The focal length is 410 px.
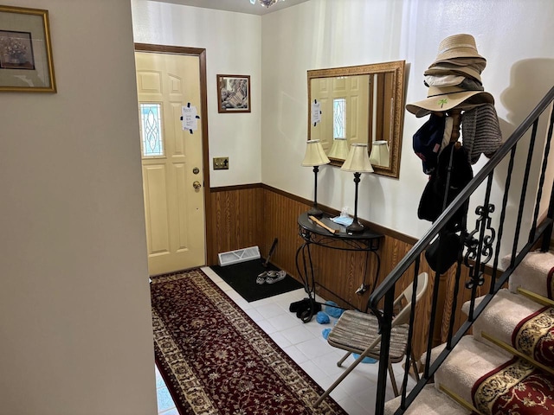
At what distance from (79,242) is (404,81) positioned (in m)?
2.10

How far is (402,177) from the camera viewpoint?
8.97 feet

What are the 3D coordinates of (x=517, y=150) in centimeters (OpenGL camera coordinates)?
(119, 28, -204)

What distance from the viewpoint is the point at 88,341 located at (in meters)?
1.71

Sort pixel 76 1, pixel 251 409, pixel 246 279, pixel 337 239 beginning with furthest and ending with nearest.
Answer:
pixel 246 279
pixel 337 239
pixel 251 409
pixel 76 1

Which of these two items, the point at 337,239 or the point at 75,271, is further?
the point at 337,239

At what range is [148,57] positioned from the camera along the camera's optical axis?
369cm

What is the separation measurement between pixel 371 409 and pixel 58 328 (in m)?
1.70

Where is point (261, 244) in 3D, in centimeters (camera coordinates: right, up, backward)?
(-17, -41, -459)

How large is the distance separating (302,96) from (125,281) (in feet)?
8.12

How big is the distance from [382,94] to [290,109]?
1.20m

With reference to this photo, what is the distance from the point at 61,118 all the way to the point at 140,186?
37cm

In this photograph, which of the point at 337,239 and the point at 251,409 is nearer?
the point at 251,409

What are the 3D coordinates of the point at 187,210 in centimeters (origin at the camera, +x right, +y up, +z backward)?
(-91, -3, -417)

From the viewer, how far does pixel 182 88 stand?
3.89 metres

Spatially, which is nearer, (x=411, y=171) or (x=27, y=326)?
(x=27, y=326)

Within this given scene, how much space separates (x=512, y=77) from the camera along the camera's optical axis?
2039 millimetres

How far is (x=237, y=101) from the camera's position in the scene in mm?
4164

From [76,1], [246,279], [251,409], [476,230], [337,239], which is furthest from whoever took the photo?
[246,279]

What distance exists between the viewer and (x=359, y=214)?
3146 millimetres

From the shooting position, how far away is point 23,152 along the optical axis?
1.46m

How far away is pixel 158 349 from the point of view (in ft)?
9.38

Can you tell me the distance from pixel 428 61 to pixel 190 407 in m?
2.44
